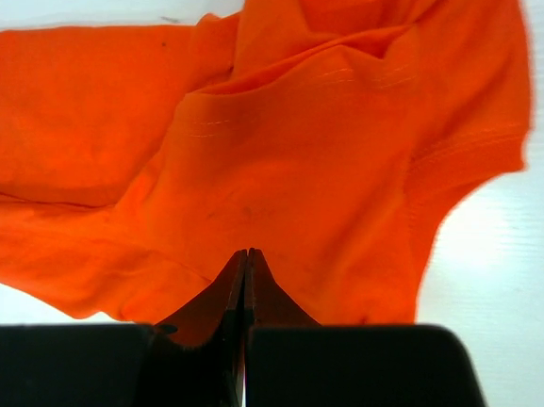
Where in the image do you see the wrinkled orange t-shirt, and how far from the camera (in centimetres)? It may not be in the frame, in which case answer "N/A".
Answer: (271,150), 19.1 cm
